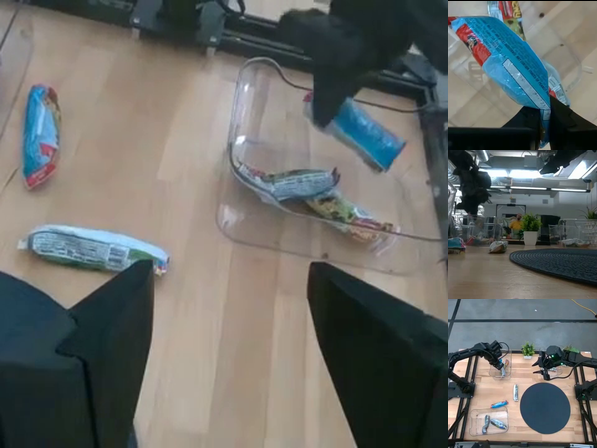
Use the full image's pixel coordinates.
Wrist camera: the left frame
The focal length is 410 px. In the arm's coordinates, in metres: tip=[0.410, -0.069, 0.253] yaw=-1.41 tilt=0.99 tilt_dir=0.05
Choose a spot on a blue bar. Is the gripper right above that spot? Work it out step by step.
Blue bar: at (369, 135)
Going straight down, the gripper lands at: (152, 433)
Offset right in the image ≈ 0.176 m
Offset up in the image ≈ 0.237 m
Image right, in the arm's axes = (cos(yaw), sin(yaw)) = (cos(-1.41), sin(-1.41)) = (0.160, -0.987)
Image up, in the arm's axes = (-sin(yaw), cos(yaw)) = (0.987, 0.160)
Move = offset right × image right + offset up × image up = 0.176 × (0.160, -0.987) + 0.237 × (0.987, 0.160) = (0.262, -0.136) m
Goal = tip + move = (0.410, -0.069) + (0.262, -0.136) = (0.672, -0.205) m
Distance to move = √(0.262² + (-0.136)²) = 0.295 m
Lined up (within 0.02 m)? 0.295 ≥ 0.02, so no
